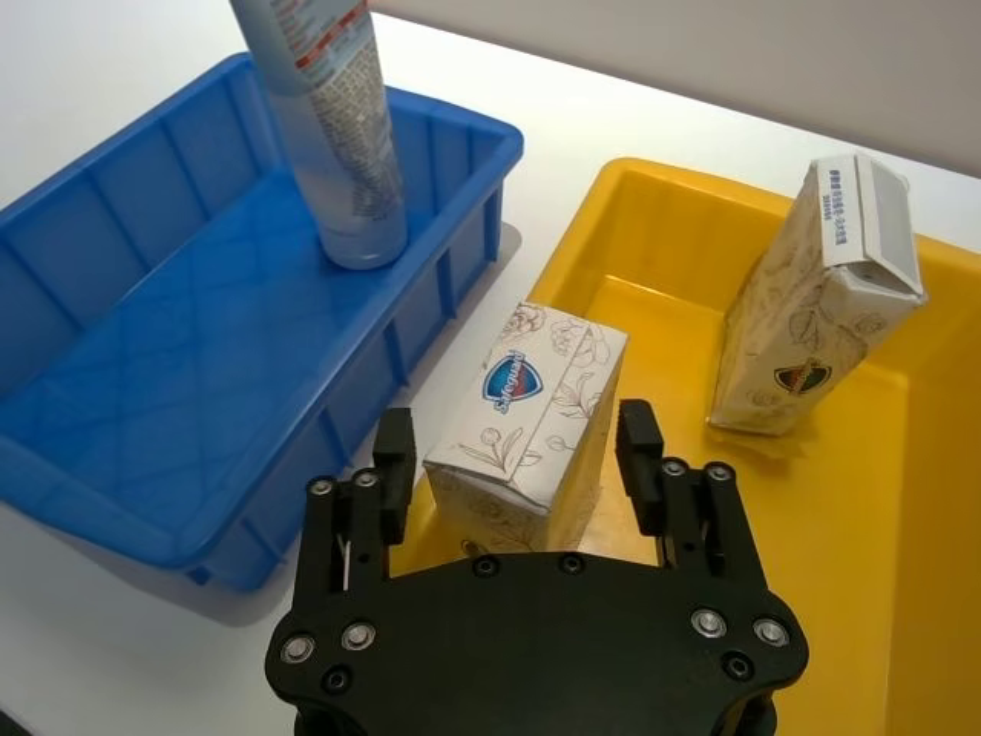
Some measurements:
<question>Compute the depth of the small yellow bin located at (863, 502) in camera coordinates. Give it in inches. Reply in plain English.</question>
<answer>The small yellow bin located at (863, 502) is at a depth of 9.9 inches.</answer>
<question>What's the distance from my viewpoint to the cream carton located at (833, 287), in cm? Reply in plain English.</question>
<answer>The depth of the cream carton located at (833, 287) is 18.9 centimetres.</answer>
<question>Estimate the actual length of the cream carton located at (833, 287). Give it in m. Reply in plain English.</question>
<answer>Physically, the cream carton located at (833, 287) is about 0.109 metres in length.</answer>
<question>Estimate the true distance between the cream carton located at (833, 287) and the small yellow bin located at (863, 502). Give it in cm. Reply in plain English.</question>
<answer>The real-world distance between the cream carton located at (833, 287) and the small yellow bin located at (863, 502) is approximately 11.3 centimetres.</answer>
